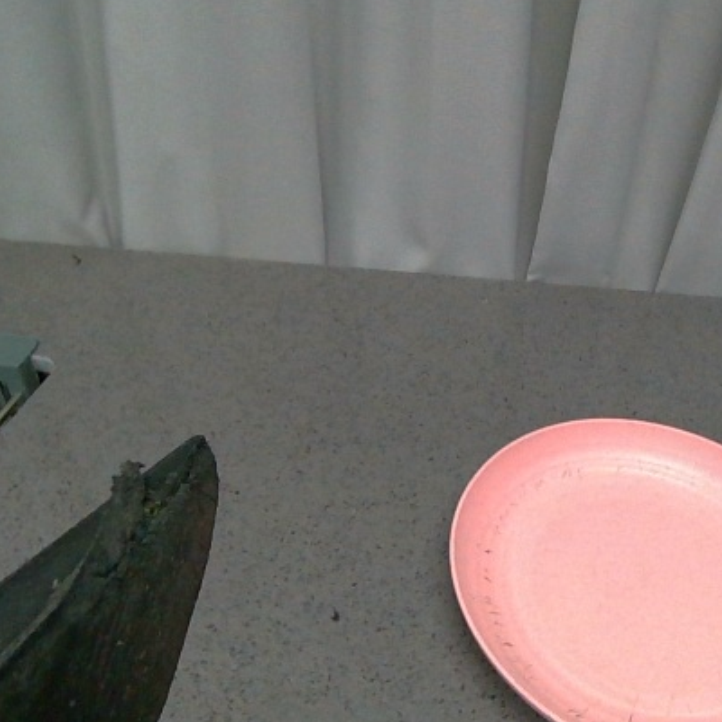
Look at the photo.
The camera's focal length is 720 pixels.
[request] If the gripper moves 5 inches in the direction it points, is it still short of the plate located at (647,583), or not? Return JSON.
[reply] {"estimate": true}
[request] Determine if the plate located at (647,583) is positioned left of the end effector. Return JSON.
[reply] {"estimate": false}
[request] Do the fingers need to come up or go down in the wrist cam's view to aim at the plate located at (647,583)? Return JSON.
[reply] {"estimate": "down"}
